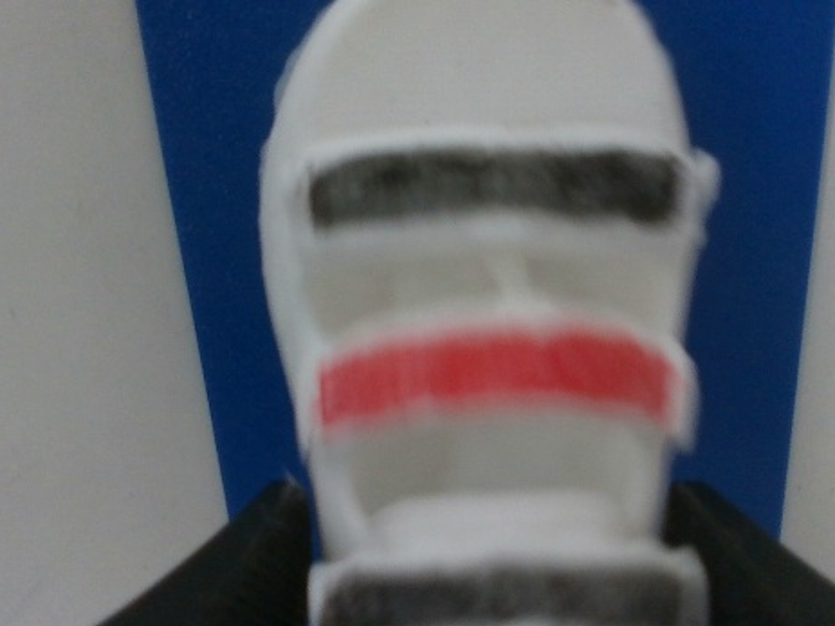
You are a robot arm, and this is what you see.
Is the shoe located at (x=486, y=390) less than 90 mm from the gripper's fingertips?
yes
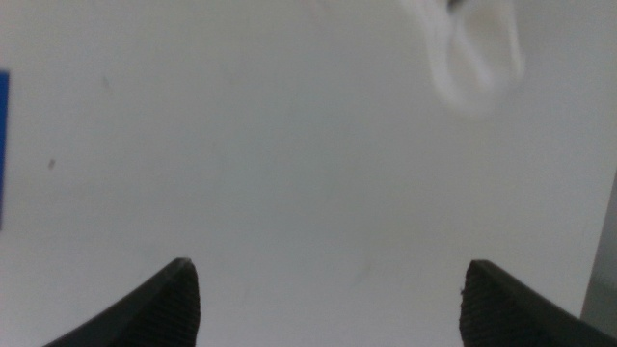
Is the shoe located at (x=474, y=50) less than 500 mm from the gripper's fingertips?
yes
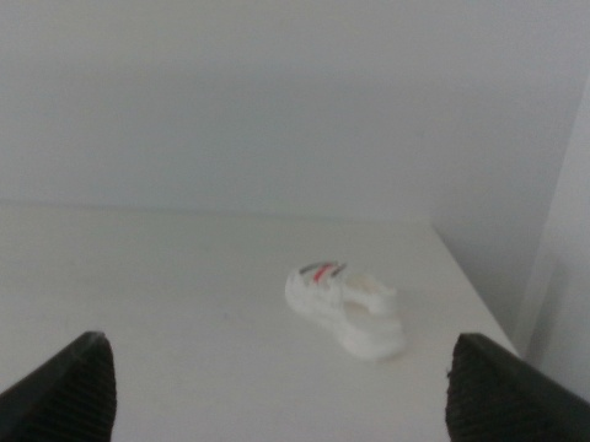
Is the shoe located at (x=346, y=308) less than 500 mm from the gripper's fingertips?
yes
